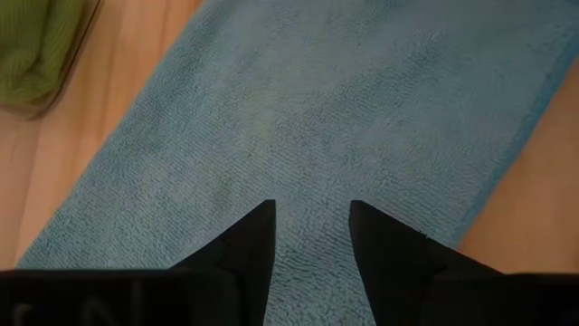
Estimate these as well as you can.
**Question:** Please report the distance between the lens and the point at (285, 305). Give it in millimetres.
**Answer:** 140mm

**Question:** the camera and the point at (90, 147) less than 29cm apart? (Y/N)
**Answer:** Y

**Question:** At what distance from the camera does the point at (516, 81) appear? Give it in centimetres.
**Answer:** 13.9cm

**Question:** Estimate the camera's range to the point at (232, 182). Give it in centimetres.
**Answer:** 16.3cm

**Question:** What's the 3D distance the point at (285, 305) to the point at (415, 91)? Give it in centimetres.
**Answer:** 12.4cm

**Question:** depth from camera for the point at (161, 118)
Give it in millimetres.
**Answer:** 184mm

